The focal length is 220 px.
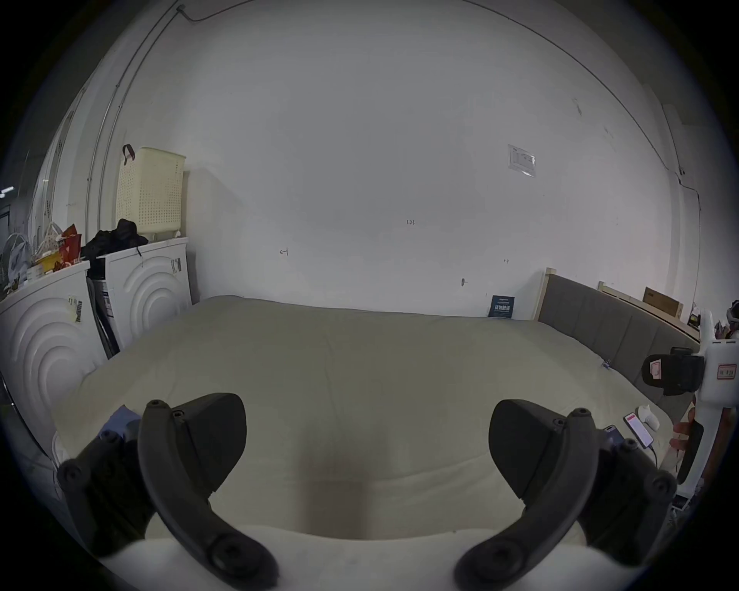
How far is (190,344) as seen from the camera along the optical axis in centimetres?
58.2

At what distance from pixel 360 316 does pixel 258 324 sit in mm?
466

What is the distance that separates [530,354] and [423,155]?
1059 millimetres

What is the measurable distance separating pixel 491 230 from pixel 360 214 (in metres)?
0.72

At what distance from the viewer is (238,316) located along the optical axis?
33.85 inches

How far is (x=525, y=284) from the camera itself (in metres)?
1.16

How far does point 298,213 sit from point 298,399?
88.6cm

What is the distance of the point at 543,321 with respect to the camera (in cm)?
106.8

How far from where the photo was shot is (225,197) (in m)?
0.97

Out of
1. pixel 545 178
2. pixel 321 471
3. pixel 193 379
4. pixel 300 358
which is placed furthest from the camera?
pixel 545 178

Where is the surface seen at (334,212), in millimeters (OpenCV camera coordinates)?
(-178, -417, 1025)

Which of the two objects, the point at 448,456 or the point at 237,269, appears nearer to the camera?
the point at 448,456

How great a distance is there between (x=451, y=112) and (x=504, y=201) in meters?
0.58

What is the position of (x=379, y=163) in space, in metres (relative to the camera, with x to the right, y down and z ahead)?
(0.045, -0.658, 0.955)

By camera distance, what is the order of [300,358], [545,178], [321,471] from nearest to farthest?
[321,471] < [300,358] < [545,178]

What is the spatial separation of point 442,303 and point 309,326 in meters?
0.73

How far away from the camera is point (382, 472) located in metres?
0.31

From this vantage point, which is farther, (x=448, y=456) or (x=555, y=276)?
(x=555, y=276)

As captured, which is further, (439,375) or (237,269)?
(237,269)

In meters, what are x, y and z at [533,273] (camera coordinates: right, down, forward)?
(1.041, -0.147, 1.140)

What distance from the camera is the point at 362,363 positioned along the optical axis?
650mm

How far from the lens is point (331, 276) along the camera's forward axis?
112.0 cm

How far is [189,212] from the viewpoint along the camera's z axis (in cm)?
97.1
